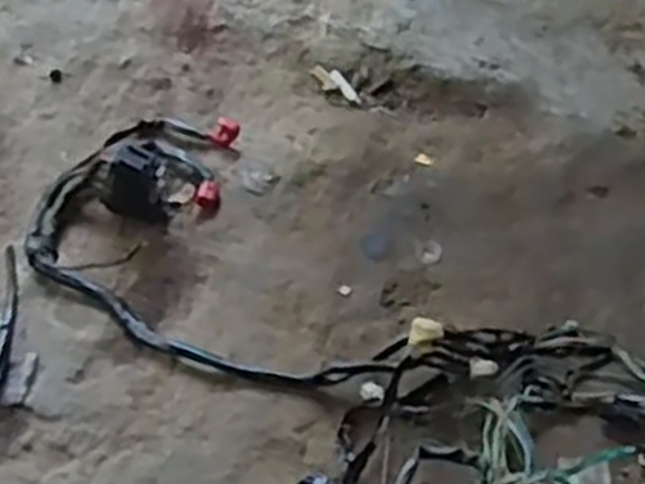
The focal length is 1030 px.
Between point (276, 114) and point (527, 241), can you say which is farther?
point (276, 114)

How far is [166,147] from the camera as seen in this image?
1138 mm

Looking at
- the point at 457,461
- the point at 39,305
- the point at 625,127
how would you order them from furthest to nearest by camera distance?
the point at 625,127
the point at 39,305
the point at 457,461

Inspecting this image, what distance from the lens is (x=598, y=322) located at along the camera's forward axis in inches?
38.63

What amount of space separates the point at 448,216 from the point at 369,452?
0.942 feet

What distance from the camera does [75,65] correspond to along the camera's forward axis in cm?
124.4

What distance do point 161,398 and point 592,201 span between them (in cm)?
48.7

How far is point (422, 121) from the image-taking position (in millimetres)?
1170

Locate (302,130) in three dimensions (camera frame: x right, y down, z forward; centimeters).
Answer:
(-2.1, -12.4, 116.4)

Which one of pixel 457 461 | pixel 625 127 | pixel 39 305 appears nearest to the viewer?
pixel 457 461

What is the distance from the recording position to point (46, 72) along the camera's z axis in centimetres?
123.6

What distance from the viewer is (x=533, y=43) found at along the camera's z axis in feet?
3.995

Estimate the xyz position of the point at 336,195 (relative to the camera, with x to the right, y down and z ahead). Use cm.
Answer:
(1.6, -5.0, 110.1)

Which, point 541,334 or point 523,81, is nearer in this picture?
point 541,334

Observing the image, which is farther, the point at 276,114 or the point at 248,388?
the point at 276,114

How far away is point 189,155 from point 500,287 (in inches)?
14.39

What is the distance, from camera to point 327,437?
917 millimetres

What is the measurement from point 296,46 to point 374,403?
19.73 inches

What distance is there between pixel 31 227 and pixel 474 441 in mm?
493

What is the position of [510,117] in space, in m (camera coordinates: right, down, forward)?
(0.214, -0.142, 1.153)

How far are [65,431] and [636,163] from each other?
2.116 ft

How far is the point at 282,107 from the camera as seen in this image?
3.933 feet

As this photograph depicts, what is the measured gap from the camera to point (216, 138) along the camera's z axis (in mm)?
1150
